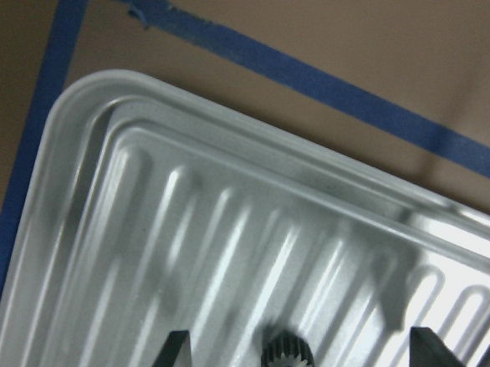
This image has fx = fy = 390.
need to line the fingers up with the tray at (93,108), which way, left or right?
Left
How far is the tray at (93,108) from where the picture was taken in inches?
Approximately 6 inches
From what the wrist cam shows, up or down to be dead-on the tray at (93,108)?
Up
